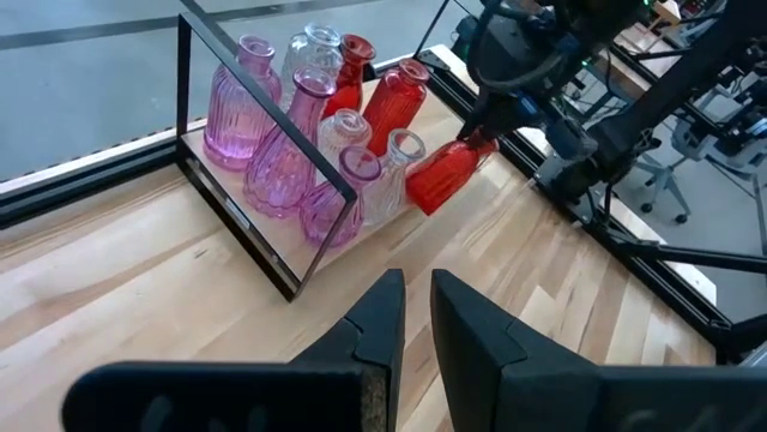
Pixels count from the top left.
What's the approach-axis offset to the pink vase @ (324,203) from the fingertips? Give it in mm.
227 mm.

How far should the hand move laterally to line up with the pink vase @ (324,203)? Give it in mm.
Left 65 mm.

